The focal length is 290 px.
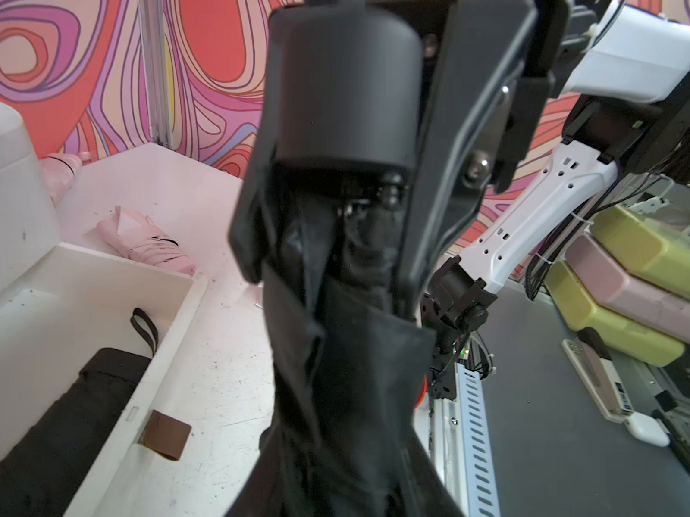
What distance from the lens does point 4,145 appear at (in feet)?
0.59

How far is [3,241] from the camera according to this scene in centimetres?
19.4

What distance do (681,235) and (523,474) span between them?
1.736 feet

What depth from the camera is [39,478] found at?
0.17m

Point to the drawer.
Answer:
(180,312)

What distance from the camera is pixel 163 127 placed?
2.500ft

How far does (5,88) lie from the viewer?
0.46 m

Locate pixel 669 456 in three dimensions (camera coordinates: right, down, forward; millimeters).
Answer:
(518, 296, 477)

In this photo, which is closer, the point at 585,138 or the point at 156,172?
the point at 585,138

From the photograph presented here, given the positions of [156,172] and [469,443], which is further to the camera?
[156,172]

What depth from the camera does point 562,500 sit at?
1.235ft

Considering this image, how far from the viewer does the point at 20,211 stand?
199mm

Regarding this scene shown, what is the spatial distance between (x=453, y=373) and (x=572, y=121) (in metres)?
0.36

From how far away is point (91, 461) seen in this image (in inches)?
7.22

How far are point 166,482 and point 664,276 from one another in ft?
2.67

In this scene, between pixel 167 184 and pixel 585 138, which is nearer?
pixel 585 138

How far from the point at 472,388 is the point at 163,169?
0.75 meters

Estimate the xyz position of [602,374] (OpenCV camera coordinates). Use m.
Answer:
(0.454, 0.192, 0.522)

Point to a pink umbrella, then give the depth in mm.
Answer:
(146, 245), 429 mm
